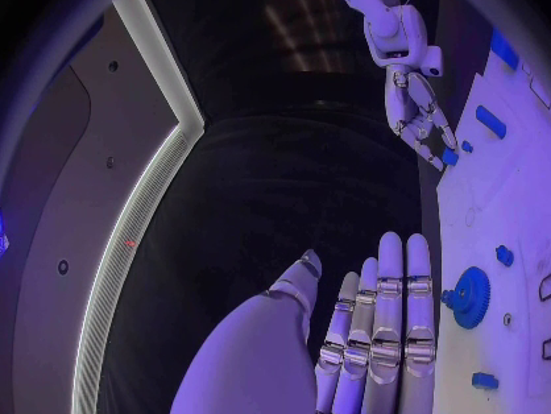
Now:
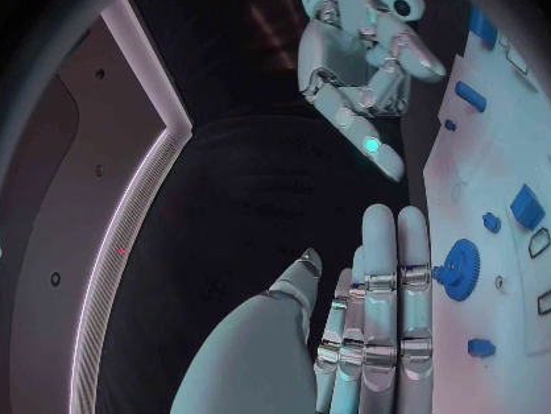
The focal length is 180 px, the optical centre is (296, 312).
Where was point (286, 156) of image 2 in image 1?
[298, 159]
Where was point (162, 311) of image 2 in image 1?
[168, 307]
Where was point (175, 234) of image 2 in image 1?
[184, 230]
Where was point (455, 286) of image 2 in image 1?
[464, 314]
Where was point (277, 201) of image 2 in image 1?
[287, 205]
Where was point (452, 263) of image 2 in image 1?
[463, 289]
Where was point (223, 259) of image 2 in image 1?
[231, 260]
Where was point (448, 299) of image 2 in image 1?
[457, 326]
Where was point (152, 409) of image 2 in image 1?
[154, 403]
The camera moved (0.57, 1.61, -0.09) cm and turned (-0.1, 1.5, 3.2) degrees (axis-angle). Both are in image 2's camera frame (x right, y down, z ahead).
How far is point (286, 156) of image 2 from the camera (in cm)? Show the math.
Match in image 1: (298, 159)
Lens distortion: too large to triangulate
Estimated depth: about 68.2 cm
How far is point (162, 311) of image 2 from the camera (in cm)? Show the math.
Match in image 1: (168, 307)
Lens distortion: too large to triangulate
Estimated depth: about 66.1 cm
